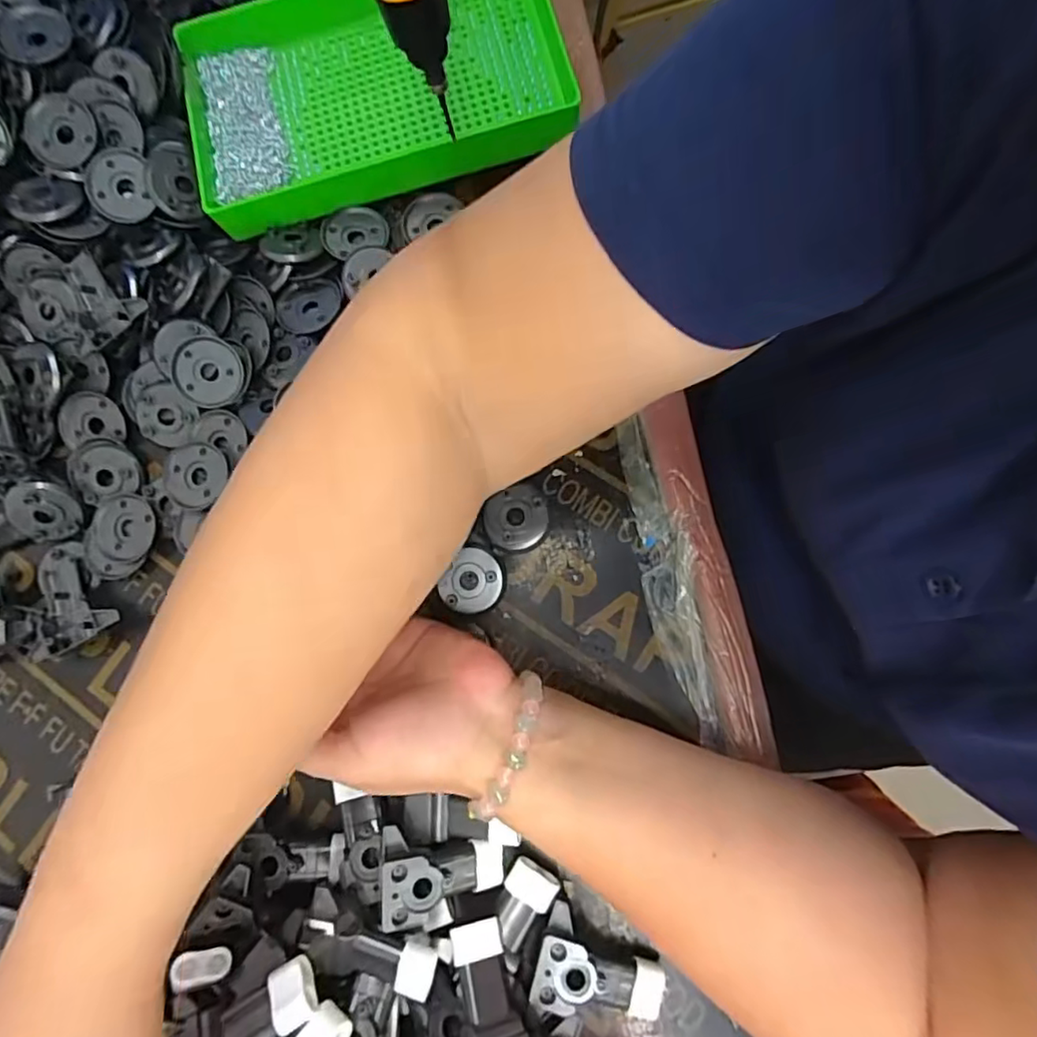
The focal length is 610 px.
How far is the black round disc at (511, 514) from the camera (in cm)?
36.7
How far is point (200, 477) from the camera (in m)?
0.38
